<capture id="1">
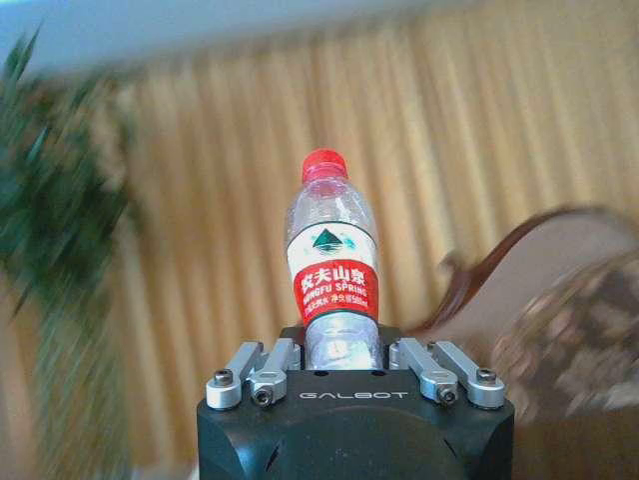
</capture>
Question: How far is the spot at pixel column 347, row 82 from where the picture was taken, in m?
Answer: About 1.6 metres

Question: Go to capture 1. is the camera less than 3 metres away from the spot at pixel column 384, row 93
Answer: Yes

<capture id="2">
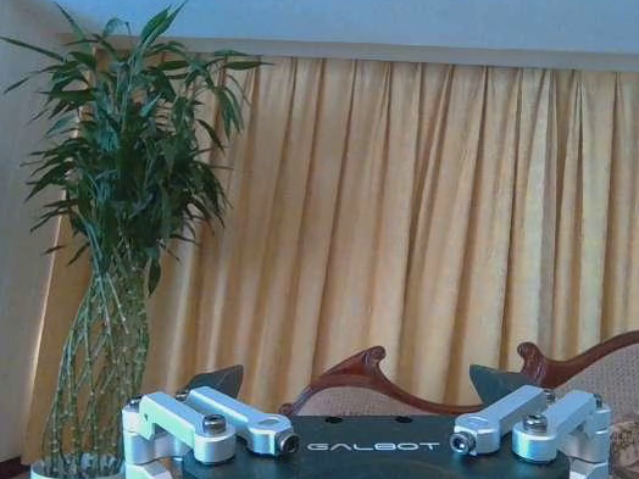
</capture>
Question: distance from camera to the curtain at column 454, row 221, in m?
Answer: About 2.4 metres

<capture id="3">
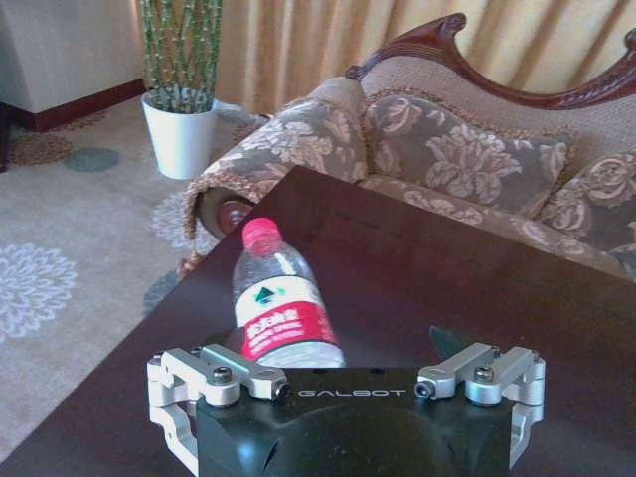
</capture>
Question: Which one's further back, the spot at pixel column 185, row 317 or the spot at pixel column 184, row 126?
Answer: The spot at pixel column 184, row 126

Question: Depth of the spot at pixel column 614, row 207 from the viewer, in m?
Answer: About 1.2 metres

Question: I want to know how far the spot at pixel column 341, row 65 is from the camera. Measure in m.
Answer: About 2.1 metres

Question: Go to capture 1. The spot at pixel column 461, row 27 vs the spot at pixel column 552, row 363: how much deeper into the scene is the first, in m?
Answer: About 0.6 metres

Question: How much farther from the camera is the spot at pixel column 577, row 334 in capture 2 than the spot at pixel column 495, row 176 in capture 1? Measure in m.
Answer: 0.6 metres

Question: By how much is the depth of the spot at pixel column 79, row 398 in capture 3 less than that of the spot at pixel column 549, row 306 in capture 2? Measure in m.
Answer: 2.0 metres

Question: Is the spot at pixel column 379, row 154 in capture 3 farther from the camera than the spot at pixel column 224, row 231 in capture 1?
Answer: No

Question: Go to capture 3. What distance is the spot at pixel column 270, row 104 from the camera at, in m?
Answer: About 2.3 metres

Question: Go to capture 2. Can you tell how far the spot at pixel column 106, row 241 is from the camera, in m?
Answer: About 1.8 metres

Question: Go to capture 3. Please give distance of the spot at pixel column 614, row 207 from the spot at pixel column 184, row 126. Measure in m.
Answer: About 1.6 metres

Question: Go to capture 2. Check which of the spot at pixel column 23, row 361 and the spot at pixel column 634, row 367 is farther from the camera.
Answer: The spot at pixel column 23, row 361

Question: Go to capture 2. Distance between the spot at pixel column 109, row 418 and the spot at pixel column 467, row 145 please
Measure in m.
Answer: About 2.0 metres

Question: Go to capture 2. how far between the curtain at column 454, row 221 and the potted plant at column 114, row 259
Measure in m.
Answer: About 1.6 metres

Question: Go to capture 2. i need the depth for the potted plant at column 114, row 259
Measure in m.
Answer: About 1.8 metres

